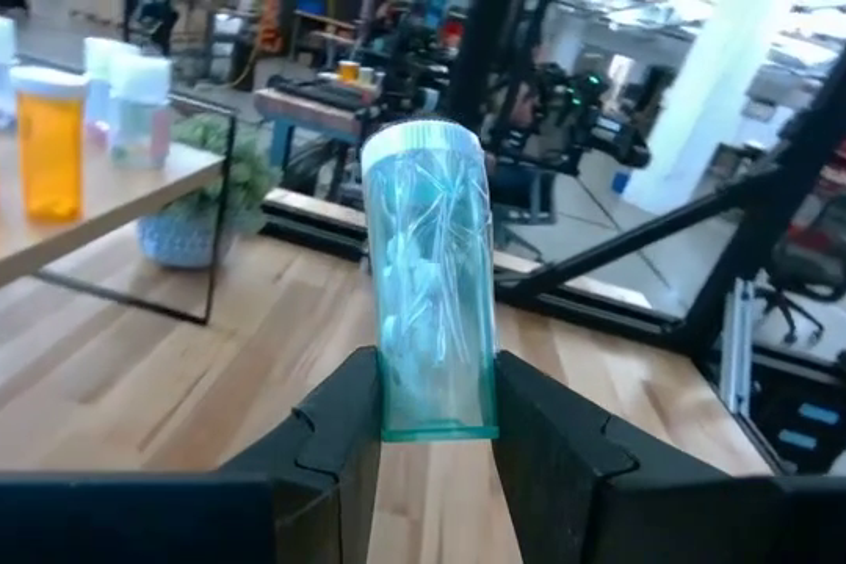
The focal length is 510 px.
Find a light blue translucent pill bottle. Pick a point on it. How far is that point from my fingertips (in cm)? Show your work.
Where the fingertips would meet: at (444, 375), depth ≈ 11.0 cm
Light blue translucent pill bottle: at (422, 155), depth ≈ 11.1 cm
Ahead = object depth - fingertip depth = 11.1 - 11.0 = 0.1 cm
Right of the fingertips ≈ -0.5 cm
Down from the fingertips ≈ -4.7 cm
Straight-line distance = sqrt(ahead^2 + right^2 + down^2) = sqrt(0.1^2 + (-0.5)^2 + (-4.7)^2) = 4.7 cm
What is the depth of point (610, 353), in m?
0.583
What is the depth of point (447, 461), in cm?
36.4
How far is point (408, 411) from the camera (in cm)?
9.8
